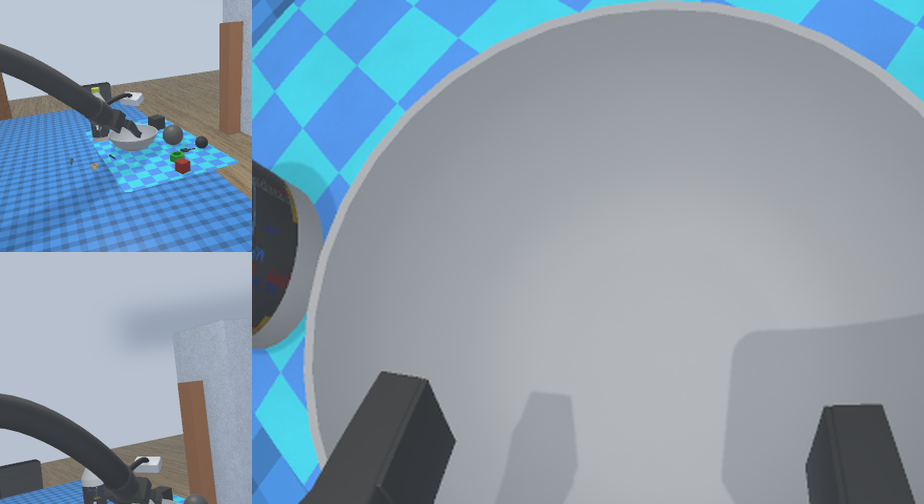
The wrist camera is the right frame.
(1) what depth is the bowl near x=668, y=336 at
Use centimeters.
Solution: ~15.4 cm
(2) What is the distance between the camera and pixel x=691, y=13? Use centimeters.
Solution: ~12.5 cm
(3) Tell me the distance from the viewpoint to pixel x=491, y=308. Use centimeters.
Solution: ~16.2 cm
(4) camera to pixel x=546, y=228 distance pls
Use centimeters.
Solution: ~16.5 cm
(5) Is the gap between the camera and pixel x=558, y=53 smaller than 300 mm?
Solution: yes
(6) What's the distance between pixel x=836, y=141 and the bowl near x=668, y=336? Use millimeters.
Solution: ~70 mm
